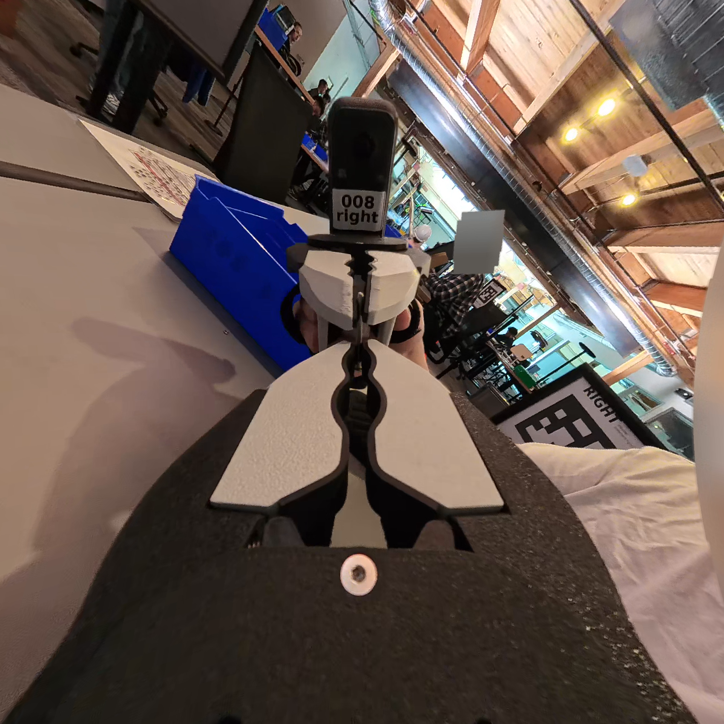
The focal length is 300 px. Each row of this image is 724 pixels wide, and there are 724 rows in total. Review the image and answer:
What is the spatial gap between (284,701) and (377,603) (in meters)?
0.02

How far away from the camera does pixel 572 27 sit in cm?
313.3

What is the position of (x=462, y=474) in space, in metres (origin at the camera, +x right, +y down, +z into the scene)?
(0.023, 0.026, 0.071)

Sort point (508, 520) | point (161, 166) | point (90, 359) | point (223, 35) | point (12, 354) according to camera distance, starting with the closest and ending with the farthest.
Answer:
point (508, 520) < point (12, 354) < point (90, 359) < point (161, 166) < point (223, 35)

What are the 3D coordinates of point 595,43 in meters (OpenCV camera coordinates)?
(2.074, -2.827, 2.697)

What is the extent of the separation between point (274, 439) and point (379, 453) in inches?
1.07

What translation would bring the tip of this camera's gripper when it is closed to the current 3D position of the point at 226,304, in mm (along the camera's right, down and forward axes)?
(-173, -67, 247)

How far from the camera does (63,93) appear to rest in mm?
1870

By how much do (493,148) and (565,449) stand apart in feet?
19.59

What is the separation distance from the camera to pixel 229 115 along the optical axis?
4.75 m

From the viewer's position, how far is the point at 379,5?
4282mm

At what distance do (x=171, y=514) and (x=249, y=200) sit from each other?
478 mm

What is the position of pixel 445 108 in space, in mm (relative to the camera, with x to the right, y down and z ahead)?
(1350, -4098, 4908)

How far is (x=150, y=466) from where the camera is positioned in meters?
0.21

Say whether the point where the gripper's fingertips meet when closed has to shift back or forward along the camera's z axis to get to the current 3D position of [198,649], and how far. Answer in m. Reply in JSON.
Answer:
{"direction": "back", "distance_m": 0.103}

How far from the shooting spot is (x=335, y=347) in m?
0.12

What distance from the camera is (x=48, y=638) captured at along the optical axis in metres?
0.14

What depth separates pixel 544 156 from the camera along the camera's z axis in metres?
4.93

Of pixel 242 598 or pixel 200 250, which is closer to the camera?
pixel 242 598

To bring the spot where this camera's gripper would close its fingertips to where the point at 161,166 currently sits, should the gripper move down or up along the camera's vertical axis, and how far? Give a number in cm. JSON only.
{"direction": "up", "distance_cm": 34.0}

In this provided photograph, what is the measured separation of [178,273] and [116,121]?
667mm

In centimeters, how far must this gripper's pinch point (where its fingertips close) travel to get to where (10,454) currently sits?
20.2

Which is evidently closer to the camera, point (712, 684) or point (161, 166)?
point (712, 684)

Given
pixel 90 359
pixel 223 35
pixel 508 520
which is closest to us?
pixel 508 520

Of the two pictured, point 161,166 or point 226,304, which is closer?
point 226,304

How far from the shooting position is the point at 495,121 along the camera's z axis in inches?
191.92

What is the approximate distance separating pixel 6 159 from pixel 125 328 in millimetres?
217
